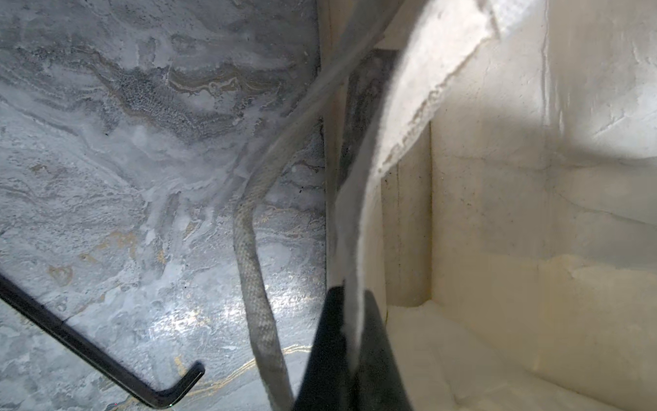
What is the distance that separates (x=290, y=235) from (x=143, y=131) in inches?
5.73

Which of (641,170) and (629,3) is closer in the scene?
(629,3)

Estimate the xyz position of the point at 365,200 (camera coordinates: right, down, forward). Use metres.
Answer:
(0.009, -0.002, 0.080)

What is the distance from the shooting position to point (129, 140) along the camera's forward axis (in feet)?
0.883

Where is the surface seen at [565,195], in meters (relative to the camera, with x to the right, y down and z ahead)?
(0.204, -0.008, 0.264)

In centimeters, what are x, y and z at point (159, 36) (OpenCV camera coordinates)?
(-13.3, -12.5, 25.8)

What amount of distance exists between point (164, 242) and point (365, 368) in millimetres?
259

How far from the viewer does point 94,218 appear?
274 mm

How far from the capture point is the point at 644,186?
9.00 inches

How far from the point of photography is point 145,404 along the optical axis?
0.988ft

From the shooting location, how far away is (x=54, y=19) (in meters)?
0.241

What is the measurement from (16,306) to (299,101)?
0.827 ft

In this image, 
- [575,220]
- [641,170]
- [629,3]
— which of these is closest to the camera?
[629,3]

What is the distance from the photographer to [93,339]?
28.6 cm

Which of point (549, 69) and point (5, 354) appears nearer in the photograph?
point (549, 69)

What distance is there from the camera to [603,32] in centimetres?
20.3

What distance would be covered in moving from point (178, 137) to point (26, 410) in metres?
0.211

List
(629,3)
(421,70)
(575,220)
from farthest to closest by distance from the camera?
(575,220) → (629,3) → (421,70)

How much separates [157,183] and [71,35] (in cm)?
11.7

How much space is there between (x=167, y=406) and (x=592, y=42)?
1.408 feet

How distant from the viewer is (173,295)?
11.69 inches

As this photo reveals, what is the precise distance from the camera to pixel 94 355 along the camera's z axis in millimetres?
288
